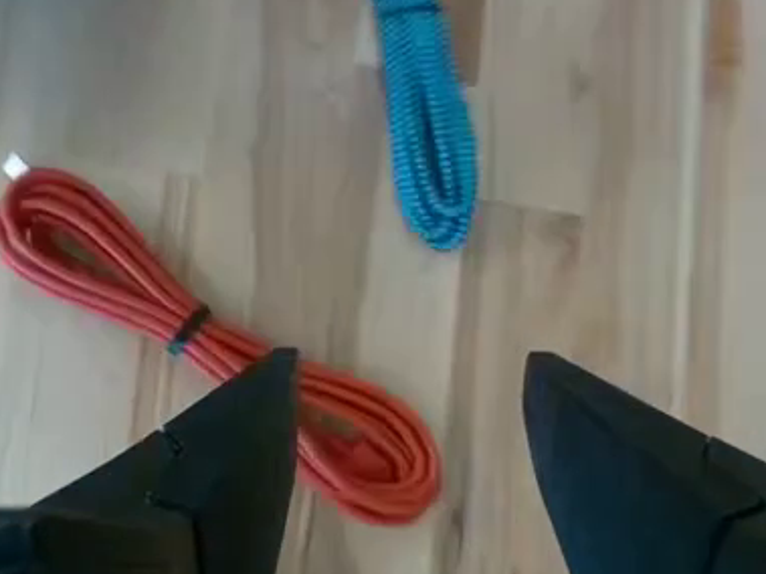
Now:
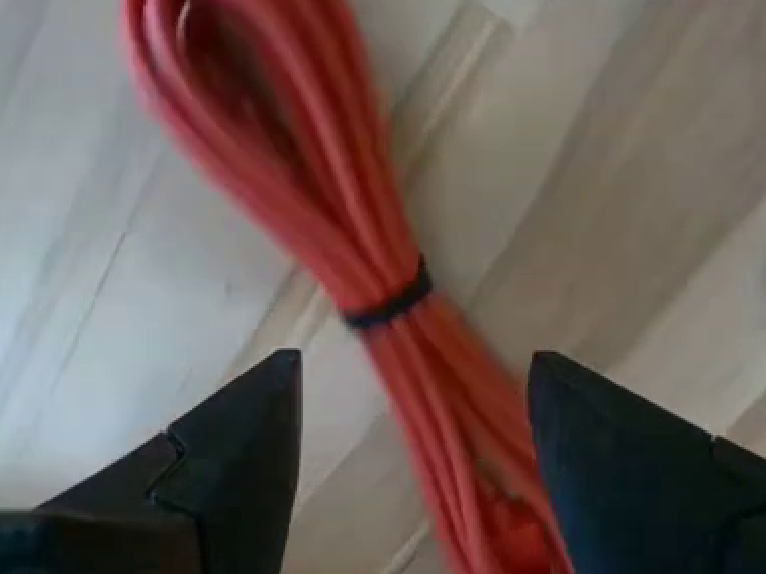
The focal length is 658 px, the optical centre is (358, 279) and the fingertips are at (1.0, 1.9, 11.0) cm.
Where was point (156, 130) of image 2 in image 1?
[30, 289]
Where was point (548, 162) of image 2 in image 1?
[251, 229]
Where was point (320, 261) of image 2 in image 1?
[147, 320]
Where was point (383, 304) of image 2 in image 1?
[183, 329]
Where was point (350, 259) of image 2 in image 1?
[161, 315]
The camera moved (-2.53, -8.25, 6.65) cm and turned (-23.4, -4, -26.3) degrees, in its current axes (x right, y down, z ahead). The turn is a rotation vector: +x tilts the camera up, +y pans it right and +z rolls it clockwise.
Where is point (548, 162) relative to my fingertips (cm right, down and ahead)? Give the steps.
Match in image 1: (251, 229)
Lens distortion: small
Without the rotation = (251, 229) rotated by (23.4, 4, 26.3) degrees = (389, -95)
Disparity in y = -95 − 162 = -257 px
Pixels from centre = -95 − 279 = -374 px
Depth = (focal length × move down − pixels from centre × move ahead) / disparity = (658 × (-8.25) − (-374) × 6.65) / (-257) = (-5428.5 − (-2487.1)) / (-257) = -2941.4 / (-257) = 11.4 cm
Right of the camera = (x − centre x) × depth / focal length = (548 − 358) × 11.4 / 658 = 3.3 cm
Down from the camera = (y − centre y) × depth / focal length = (162 − 279) × 11.4 / 658 = -2.0 cm
Offset = (right, down, depth) − fingertips = (3.3, -2.0, 11.4) − (1.0, 1.9, 11.0) = (2.3, -3.9, 0.4) cm
Between the fingers? no
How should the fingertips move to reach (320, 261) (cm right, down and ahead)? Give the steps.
Match in image 1: (147, 320)
Lens distortion: small
Without the rotation = (147, 320) rotated by (23.4, 4, 26.3) degrees = (247, -44)
Disparity in y = -44 − 261 = -305 px
Pixels from centre = -44 − 279 = -323 px
Depth = (focal length × move down − pixels from centre × move ahead) / disparity = (658 × (-8.25) − (-323) × 6.65) / (-305) = (-5428.5 − (-2147.95)) / (-305) = -3280.55 / (-305) = 10.8 cm
Right of the camera = (x − centre x) × depth / focal length = (320 − 358) × 10.8 / 658 = -0.6 cm
Down from the camera = (y − centre y) × depth / focal length = (261 − 279) × 10.8 / 658 = -0.3 cm
Offset = (right, down, depth) − fingertips = (-0.6, -0.3, 10.8) − (1.0, 1.9, 11.0) = (-1.6, -2.2, -0.2) cm
Between the fingers? no
